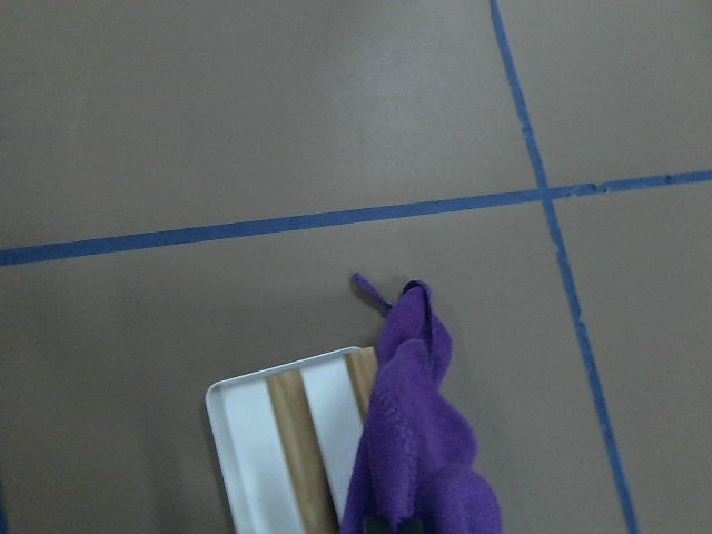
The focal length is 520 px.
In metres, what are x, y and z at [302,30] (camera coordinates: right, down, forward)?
(-0.041, -0.181, 0.391)

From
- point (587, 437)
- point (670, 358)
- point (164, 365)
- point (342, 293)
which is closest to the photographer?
point (164, 365)

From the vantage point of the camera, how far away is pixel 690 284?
1.432 ft

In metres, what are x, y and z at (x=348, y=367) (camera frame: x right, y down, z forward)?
(-0.005, 0.066, 0.350)

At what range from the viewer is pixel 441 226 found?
1.277 ft

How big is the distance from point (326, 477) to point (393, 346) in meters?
0.094

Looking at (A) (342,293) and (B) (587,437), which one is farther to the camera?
(B) (587,437)

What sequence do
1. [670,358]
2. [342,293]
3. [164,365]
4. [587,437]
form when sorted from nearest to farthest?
[164,365] < [342,293] < [587,437] < [670,358]

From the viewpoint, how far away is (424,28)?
0.419 metres

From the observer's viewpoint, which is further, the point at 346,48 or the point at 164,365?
the point at 346,48

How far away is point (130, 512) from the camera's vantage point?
0.997 ft

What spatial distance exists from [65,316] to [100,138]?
118mm

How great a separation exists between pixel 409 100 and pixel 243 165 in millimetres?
141

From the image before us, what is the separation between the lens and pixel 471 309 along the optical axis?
0.382 meters

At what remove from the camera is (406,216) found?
384mm

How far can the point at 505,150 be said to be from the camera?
0.416 meters

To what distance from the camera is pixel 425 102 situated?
40.6 cm

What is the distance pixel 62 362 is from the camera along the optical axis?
1.019 feet

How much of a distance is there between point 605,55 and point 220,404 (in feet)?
1.430

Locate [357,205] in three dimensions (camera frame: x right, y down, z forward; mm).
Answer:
(1, -47, 376)

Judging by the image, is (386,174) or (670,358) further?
(670,358)

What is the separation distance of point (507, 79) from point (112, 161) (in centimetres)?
31.2

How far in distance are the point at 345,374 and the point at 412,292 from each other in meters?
0.072
